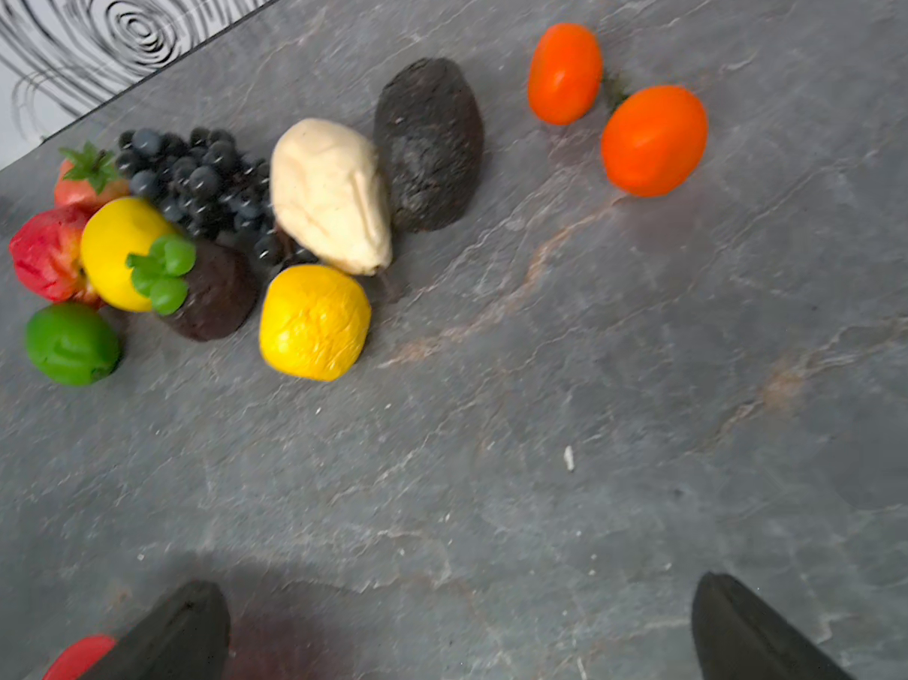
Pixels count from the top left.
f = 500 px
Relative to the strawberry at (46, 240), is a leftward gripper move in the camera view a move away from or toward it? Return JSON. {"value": "toward"}
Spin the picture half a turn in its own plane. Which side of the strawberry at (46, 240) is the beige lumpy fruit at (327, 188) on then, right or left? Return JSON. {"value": "left"}
